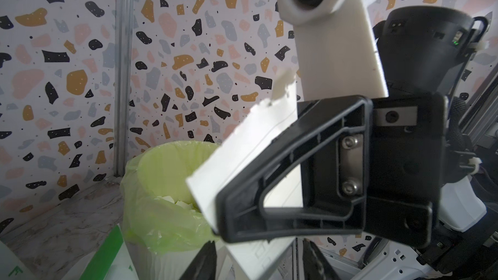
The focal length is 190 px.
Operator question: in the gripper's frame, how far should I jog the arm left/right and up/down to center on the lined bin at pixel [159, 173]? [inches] You'd move 9.3 in to the left and 6.4 in down.
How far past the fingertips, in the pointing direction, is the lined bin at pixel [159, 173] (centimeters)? 29.9 cm from the fingertips.
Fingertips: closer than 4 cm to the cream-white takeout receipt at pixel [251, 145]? no
